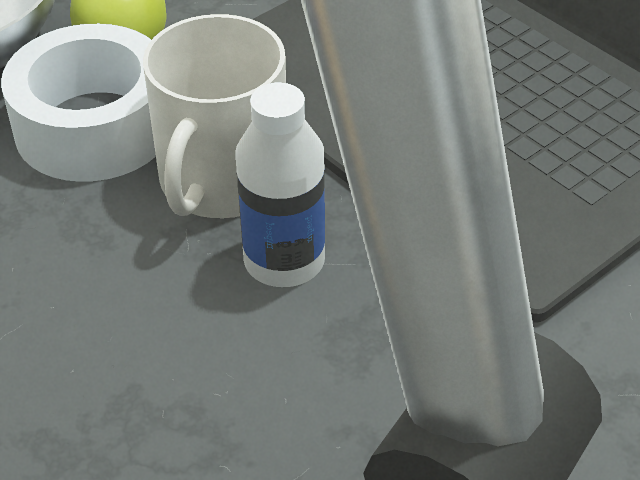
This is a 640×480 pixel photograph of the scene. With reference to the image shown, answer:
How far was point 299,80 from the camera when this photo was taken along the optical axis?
0.89m

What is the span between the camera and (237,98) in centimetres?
73.9

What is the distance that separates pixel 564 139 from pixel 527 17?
0.456 ft

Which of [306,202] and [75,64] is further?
[75,64]

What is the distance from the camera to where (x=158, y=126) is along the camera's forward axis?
77.4 cm

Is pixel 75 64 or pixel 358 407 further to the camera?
pixel 75 64

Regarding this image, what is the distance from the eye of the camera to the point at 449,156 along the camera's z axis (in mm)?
427

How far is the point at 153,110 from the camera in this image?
77.0 centimetres

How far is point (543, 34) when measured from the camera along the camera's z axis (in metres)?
0.92

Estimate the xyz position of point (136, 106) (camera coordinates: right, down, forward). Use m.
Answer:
(-0.120, -0.087, 0.811)

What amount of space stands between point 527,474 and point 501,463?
1.4 centimetres

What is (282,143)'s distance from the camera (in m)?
0.69

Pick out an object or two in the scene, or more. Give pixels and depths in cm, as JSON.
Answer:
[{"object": "mug", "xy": [206, 125], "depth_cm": 75.0}]

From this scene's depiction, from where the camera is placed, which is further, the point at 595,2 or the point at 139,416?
the point at 595,2

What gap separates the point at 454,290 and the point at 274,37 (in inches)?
14.07

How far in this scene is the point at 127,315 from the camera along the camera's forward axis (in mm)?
751

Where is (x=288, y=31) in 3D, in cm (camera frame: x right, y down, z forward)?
(-2.3, -15.5, 92.5)

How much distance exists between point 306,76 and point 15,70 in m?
0.20
